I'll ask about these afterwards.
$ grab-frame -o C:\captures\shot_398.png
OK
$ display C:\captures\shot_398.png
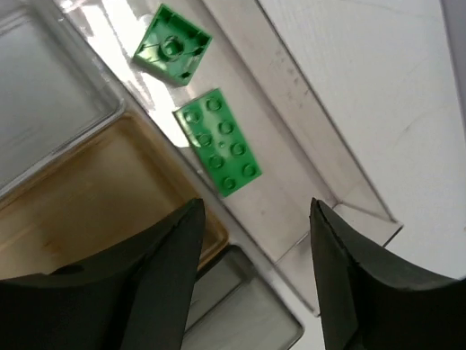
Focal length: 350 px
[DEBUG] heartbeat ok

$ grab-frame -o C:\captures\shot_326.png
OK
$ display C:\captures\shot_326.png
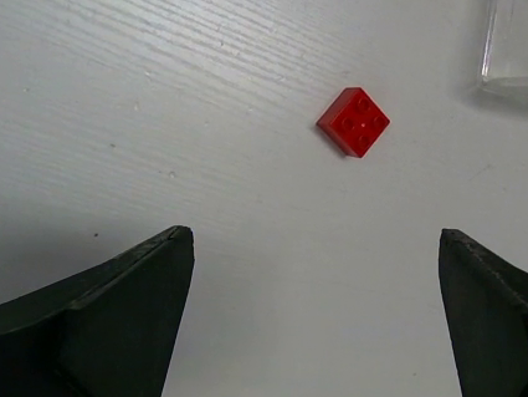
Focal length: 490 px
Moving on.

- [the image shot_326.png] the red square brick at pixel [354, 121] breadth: 36 millimetres
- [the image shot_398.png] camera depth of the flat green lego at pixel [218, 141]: 220 millimetres
